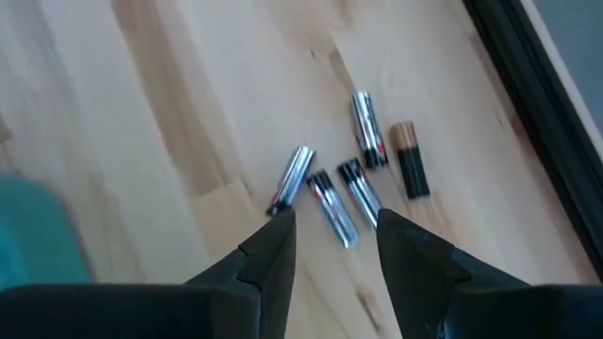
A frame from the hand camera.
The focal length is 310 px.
Question: A graduated filter darkens the photo progressively toward its top edge. Which of the dark Duracell battery at <402, 130> or the silvery battery at <325, 194> gets darkened more?
Answer: the dark Duracell battery

Question: Which side of the dark Duracell battery at <402, 130> do I nudge, left or right, so it ends up closer to the middle of the image?
Answer: right

Question: Between saying the dark Duracell battery at <402, 130> is on the photo's right and saying it is on the photo's left, which is the mistake, the first or the second?
Answer: the second

